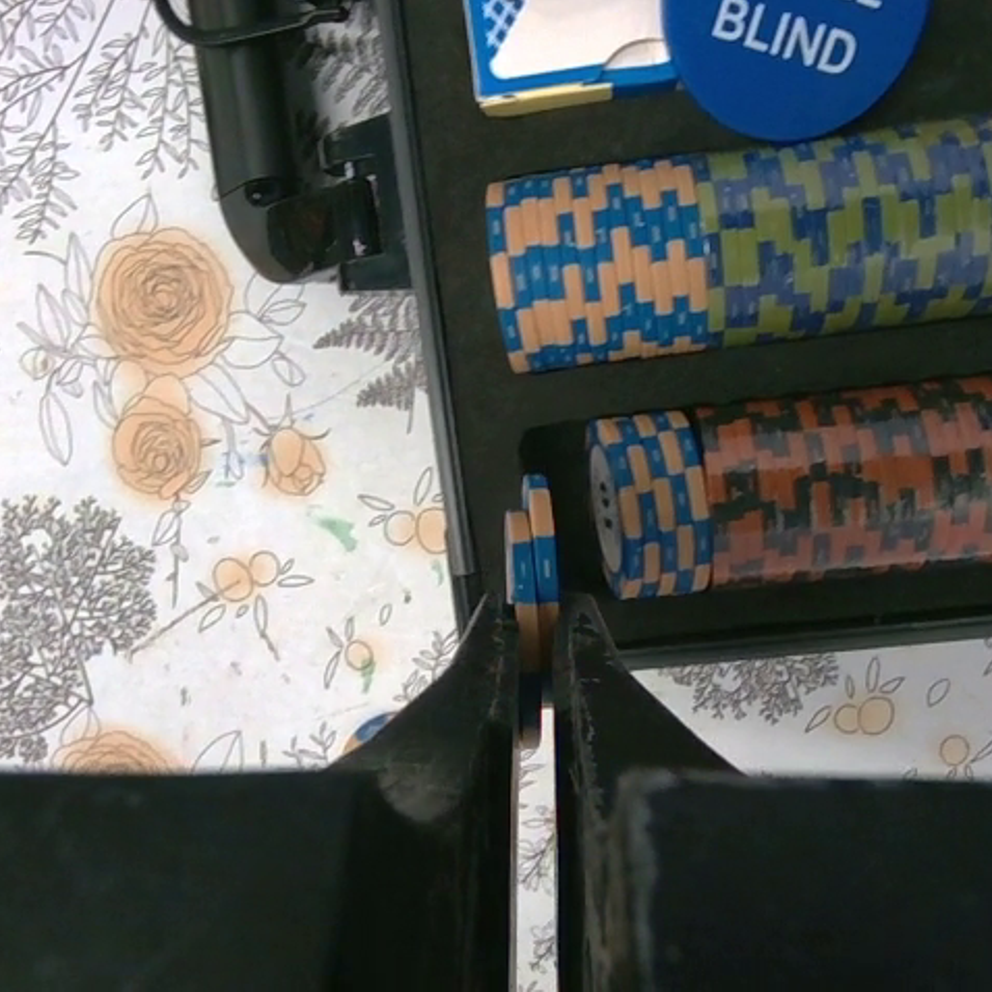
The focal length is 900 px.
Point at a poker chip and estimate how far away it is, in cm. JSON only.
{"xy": [642, 447], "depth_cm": 18.1}
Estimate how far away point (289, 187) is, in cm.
22.1
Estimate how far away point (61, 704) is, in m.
0.266
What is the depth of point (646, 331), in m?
0.176
